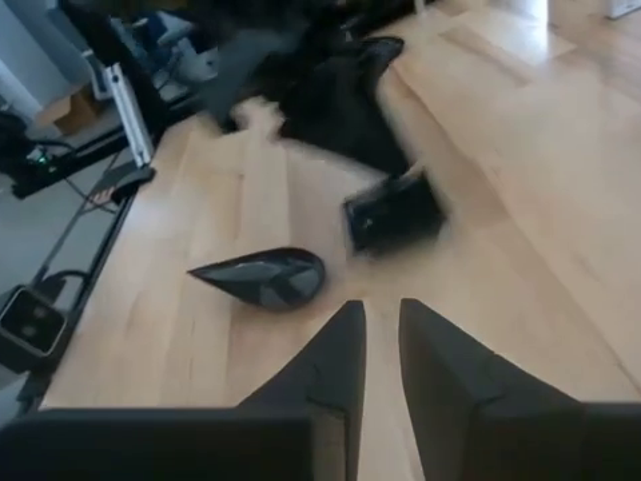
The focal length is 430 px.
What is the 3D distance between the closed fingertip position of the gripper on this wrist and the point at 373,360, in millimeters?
115

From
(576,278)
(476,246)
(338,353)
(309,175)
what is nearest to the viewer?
(338,353)

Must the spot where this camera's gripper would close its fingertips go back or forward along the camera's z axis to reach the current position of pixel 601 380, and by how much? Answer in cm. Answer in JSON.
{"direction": "forward", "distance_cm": 5.5}

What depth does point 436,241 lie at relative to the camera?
0.258m

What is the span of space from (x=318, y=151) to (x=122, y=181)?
14.56 inches

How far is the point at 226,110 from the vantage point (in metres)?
0.218

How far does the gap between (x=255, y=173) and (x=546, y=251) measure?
0.947ft

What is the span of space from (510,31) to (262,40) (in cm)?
32.5

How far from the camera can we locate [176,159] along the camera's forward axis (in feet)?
1.826

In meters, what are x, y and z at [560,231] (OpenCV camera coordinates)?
(0.128, -0.005, 0.223)

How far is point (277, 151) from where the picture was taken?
0.447 m

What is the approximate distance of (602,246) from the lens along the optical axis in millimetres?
206

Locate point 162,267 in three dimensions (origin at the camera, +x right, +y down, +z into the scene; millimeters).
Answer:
(-133, 23, 374)

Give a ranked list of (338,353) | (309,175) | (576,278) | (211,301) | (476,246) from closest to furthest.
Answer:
(338,353)
(576,278)
(476,246)
(211,301)
(309,175)

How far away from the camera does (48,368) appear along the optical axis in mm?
326

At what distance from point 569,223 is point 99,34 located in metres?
0.625

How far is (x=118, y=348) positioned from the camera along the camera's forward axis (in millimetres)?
315

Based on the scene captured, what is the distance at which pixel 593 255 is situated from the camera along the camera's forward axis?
0.204 m

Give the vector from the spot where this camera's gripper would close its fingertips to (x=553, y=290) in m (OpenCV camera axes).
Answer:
(0.095, 0.004, 0.092)

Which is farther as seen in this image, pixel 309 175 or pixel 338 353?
pixel 309 175

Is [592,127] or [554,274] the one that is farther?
[592,127]

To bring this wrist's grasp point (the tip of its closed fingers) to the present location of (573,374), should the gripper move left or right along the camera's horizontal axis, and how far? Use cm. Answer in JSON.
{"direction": "right", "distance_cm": 8.6}

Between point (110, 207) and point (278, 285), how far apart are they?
36.1cm

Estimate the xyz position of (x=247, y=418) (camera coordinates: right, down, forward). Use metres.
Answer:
(-0.006, 0.014, 0.035)

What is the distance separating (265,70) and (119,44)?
0.495 meters

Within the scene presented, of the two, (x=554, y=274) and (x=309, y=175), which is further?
(x=309, y=175)

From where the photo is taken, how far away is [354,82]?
247mm
